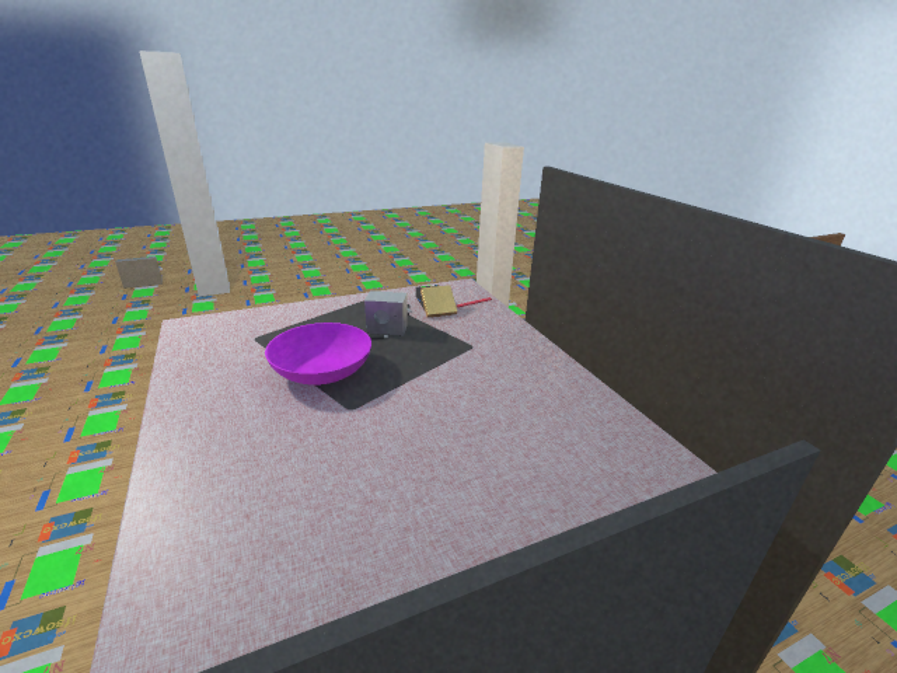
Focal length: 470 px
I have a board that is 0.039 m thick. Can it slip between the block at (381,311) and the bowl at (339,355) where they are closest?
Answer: Yes.
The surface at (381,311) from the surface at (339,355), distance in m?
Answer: 0.141 m.
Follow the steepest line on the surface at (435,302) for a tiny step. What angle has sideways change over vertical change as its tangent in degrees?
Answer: 53 deg.
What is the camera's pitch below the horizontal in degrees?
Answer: 28 deg.
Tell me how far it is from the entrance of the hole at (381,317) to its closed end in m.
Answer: 0.016 m.
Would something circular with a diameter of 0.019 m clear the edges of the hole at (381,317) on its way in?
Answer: Yes.
